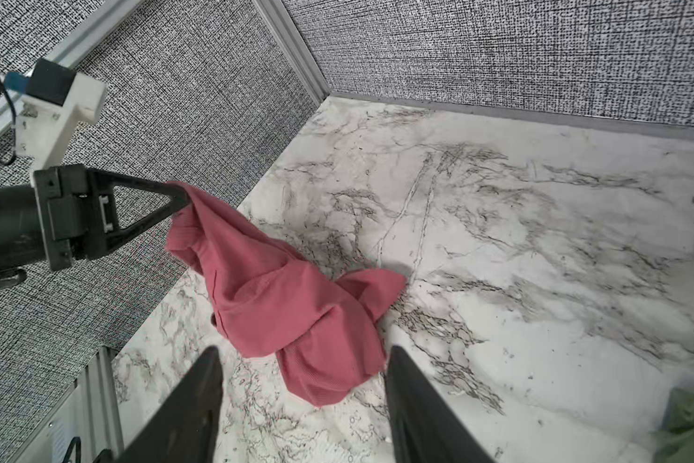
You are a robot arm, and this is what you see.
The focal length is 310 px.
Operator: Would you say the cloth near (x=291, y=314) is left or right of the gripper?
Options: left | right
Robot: left
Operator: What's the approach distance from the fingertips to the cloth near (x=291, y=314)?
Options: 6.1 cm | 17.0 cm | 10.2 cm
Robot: 17.0 cm
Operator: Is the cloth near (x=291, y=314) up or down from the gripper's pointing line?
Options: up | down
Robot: down
